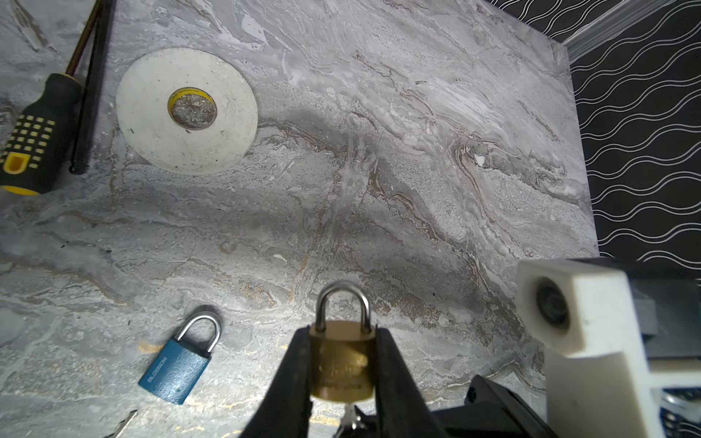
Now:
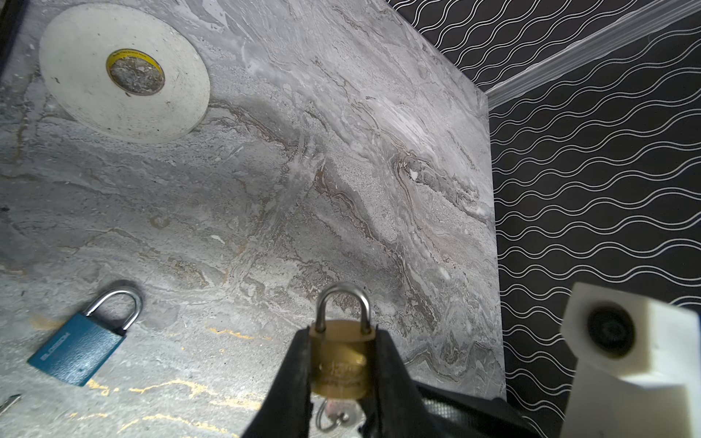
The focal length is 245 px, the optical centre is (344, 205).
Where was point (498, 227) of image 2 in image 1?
[596, 206]
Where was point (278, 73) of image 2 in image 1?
[320, 78]
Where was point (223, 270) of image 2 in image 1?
[288, 288]
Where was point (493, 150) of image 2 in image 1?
[580, 113]
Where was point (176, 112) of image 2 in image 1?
[229, 139]
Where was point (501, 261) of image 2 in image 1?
[603, 247]
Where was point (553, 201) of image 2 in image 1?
[678, 167]
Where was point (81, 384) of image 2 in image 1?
[180, 403]
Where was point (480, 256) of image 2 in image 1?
[574, 245]
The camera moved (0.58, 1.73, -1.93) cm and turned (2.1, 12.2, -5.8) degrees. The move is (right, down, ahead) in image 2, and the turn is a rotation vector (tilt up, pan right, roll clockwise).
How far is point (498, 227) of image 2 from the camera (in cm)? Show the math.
Match in image 1: (596, 206)
Lens distortion: small
Corrected for the turn = (596, 206) rotated by (-2.1, -12.2, 5.8) degrees = (506, 233)
Shift in x = 506 - 498 = 8 px, too small to triangulate
Estimated depth: about 63.3 cm
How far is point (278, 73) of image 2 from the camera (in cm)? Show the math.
Match in image 1: (320, 78)
Lens distortion: small, but non-square pixels can throw off triangulation
Estimated depth: about 31.8 cm
